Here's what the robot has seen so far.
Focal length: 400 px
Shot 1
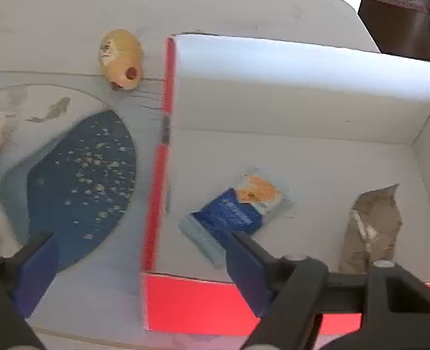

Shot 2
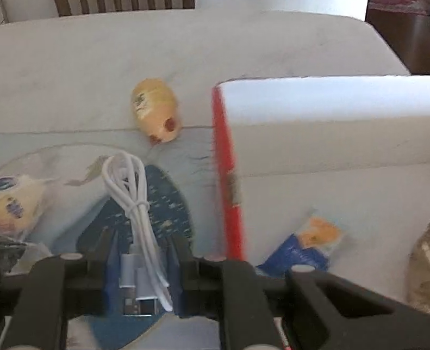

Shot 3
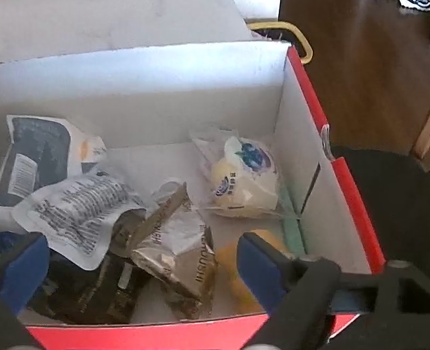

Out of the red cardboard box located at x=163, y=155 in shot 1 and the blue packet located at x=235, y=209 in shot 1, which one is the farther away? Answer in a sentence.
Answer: It would be the blue packet.
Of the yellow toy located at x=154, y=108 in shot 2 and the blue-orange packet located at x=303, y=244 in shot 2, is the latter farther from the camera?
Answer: Nope.
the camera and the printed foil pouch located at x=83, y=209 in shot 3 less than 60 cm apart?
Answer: Yep.
